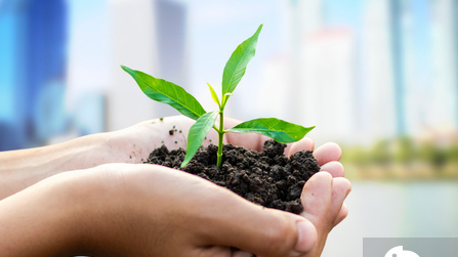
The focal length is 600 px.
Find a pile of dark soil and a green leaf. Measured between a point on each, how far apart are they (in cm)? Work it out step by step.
Pile of dark soil: at (249, 171), depth ≈ 40.3 cm
Green leaf: at (167, 93), depth ≈ 38.5 cm
Difference in the image plane ≈ 7.4 cm
Depth difference = 40.3 − 38.5 = 1.8 cm
Straight-line distance = √(difference in the image plane² + depth difference²) = √(7.4² + 1.8²) = 7.6 cm
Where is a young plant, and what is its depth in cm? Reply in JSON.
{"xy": [209, 118], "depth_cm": 36.3}
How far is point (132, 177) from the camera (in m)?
0.34
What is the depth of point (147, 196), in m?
0.33
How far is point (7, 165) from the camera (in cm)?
46.1
